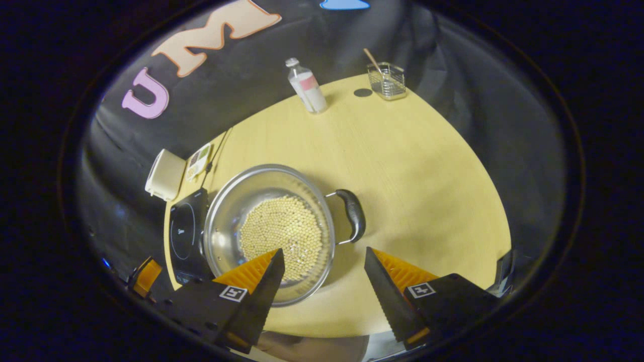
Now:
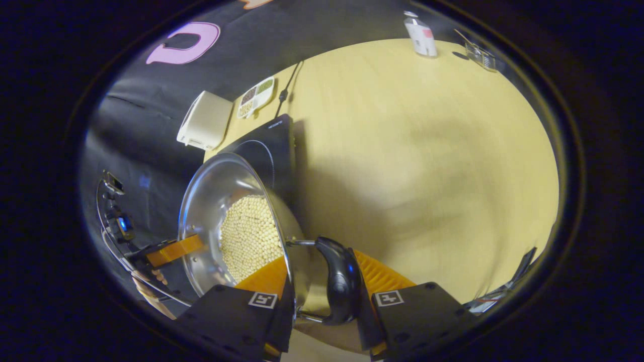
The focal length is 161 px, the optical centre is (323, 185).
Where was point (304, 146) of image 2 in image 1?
hidden
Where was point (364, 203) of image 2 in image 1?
[240, 253]
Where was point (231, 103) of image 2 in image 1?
[184, 162]
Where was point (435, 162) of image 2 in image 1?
[282, 226]
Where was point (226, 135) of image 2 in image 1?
[179, 191]
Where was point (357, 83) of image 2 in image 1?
[251, 157]
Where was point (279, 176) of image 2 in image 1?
[197, 231]
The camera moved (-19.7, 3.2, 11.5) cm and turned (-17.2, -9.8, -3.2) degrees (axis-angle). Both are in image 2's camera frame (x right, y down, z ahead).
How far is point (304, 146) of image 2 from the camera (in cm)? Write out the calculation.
Match in image 1: hidden, so can't triangulate
Depth ≈ 31.5 cm
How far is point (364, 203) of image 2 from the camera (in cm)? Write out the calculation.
Match in image 1: (240, 253)
Lens distortion: too large to triangulate
Depth ≈ 24.2 cm
